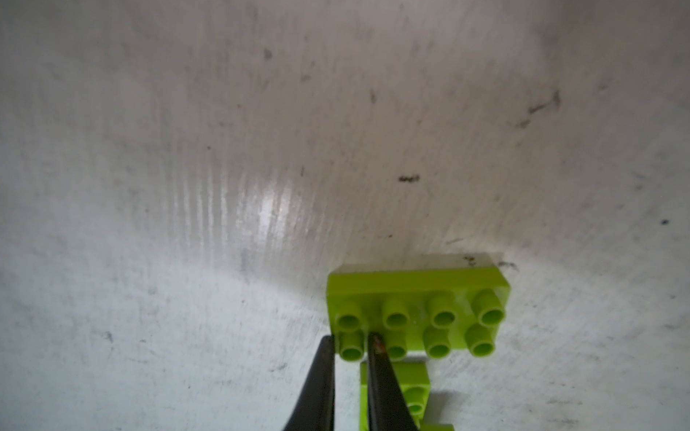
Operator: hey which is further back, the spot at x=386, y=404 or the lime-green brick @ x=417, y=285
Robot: The lime-green brick @ x=417, y=285
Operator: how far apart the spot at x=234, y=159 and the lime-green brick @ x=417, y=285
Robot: 73 mm
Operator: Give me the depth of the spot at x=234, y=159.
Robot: 75 mm
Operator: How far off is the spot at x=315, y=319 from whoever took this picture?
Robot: 106 mm
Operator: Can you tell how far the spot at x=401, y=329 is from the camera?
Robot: 96 mm
